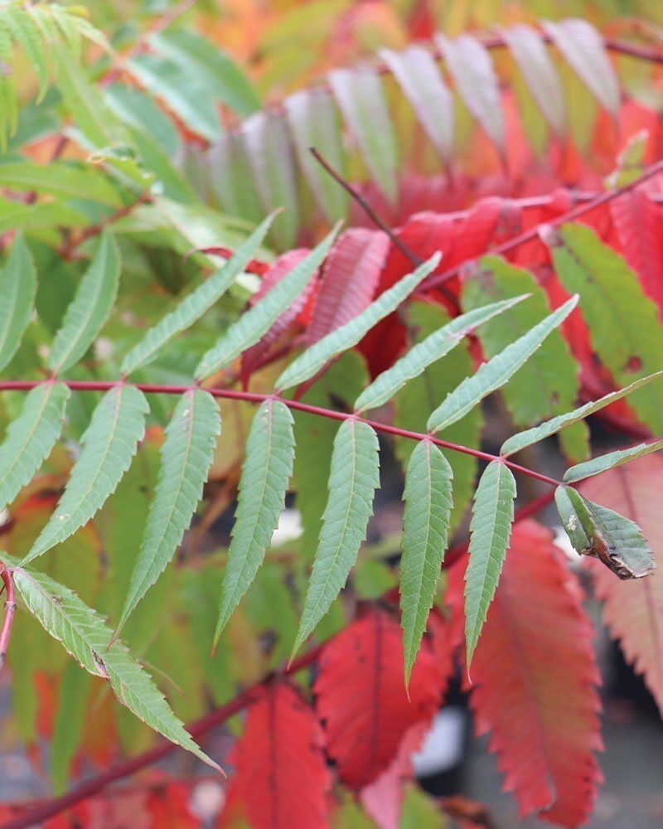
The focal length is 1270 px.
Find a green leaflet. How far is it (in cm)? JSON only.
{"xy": [422, 541], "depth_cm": 38.8}
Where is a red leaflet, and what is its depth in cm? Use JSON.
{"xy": [372, 696], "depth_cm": 51.0}
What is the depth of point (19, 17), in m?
0.460
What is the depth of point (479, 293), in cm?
48.0
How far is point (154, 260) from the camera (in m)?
0.625
